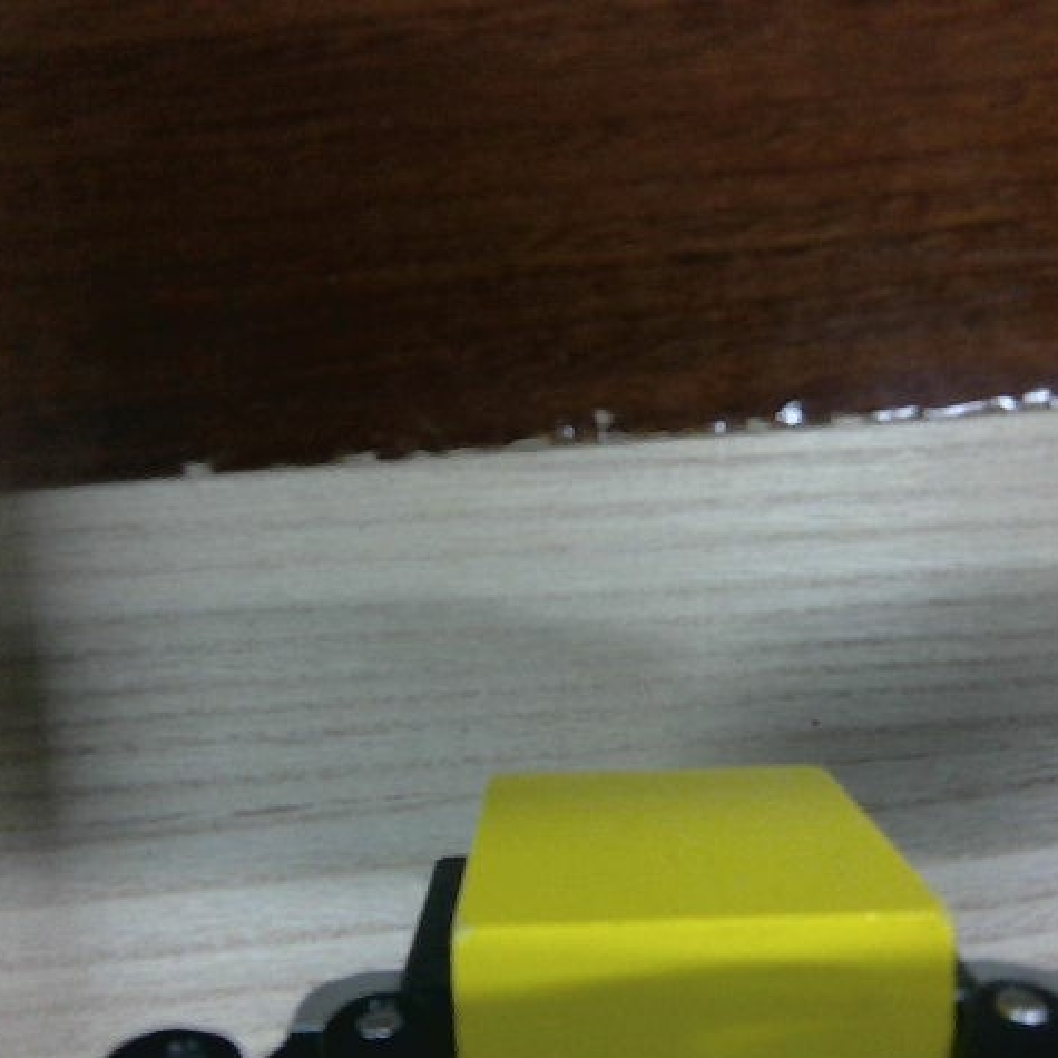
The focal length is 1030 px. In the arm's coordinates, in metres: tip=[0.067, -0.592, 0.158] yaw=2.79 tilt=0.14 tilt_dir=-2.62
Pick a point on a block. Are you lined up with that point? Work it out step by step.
Block: at (696, 914)
Going straight down, the gripper lands at: (621, 825)
Gap right in the image ≈ -0.005 m (measured parallel to the ground, though from here the point appears right of the landing spot)
Gap up in the image ≈ 0.019 m (measured parallel to the ground, though from here the point appears below the landing spot)
Image right, in the arm's axes = (cos(yaw), sin(yaw)) = (cos(2.79), sin(2.79)) = (-0.939, 0.344)
Image up, in the arm's axes = (-sin(yaw), cos(yaw)) = (-0.344, -0.939)
Move = gap right × image right + gap up × image up = -0.005 × (-0.939, 0.344) + 0.019 × (-0.344, -0.939) = (-0.002, -0.020) m
New position = tip + move = (0.067, -0.592) + (-0.002, -0.020) = (0.065, -0.612) m
Length of the move = √((-0.002)² + (-0.020)²) = 0.02010 m
Lined up (within 0.02 m)? 0.02010 ≥ 0.02, so no
